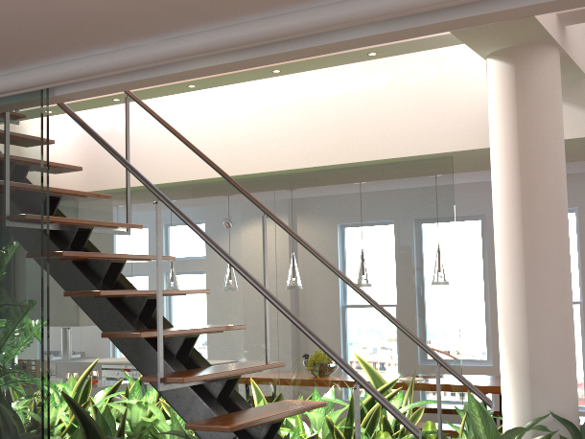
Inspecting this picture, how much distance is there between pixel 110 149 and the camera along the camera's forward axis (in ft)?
10.9

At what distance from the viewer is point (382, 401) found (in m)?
2.71

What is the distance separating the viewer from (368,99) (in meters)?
5.11

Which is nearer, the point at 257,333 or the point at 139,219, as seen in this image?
the point at 257,333

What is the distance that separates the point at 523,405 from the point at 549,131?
1217 millimetres

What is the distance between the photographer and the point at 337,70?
5.23 m

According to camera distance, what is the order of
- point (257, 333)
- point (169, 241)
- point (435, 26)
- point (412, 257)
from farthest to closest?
point (169, 241), point (257, 333), point (412, 257), point (435, 26)

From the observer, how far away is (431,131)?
4911 millimetres

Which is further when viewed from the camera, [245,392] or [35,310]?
[245,392]

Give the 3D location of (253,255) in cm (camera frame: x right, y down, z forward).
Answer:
(-26, 24, 560)

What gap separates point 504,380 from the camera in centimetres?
386

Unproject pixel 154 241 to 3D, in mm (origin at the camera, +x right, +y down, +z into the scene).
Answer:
(-978, 153, 6005)

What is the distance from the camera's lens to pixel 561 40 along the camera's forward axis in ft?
12.9

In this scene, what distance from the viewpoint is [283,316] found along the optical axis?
5.46 m

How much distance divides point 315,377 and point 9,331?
2507mm

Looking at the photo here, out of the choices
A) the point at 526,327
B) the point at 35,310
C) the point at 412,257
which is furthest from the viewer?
the point at 412,257

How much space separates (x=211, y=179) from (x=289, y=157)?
643mm

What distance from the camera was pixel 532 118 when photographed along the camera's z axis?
383 cm

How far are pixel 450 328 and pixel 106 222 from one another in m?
2.11

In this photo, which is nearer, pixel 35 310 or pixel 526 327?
pixel 35 310

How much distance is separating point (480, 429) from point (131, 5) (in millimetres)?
2363

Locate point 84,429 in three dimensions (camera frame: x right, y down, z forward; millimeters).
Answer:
(-895, 908, 3629)

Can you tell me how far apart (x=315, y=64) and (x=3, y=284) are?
6.90ft
